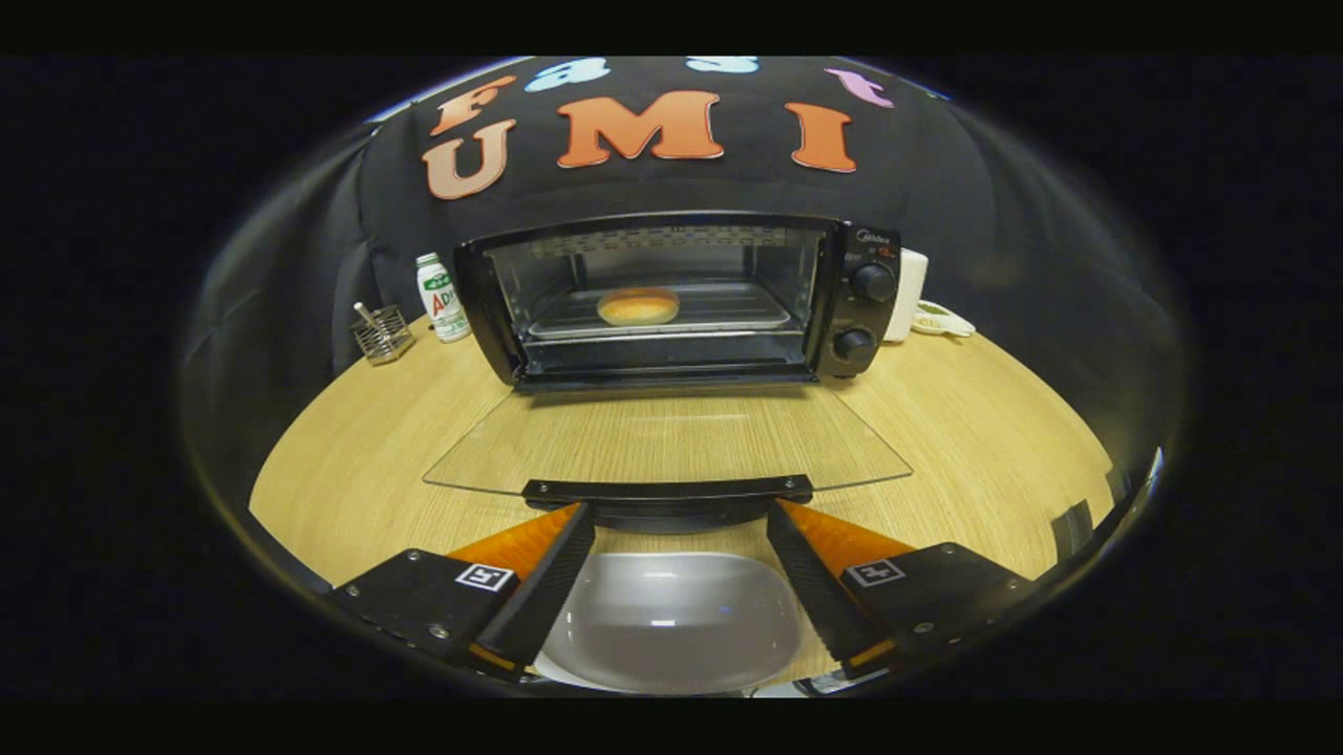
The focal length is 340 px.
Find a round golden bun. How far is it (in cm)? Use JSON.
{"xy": [632, 305], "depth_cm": 30.7}
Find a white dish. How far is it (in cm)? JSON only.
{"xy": [678, 606], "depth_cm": 14.2}
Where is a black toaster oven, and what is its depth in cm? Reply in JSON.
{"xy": [781, 281], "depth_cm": 33.3}
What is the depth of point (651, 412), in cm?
31.0
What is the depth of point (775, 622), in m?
0.128
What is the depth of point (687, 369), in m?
0.313
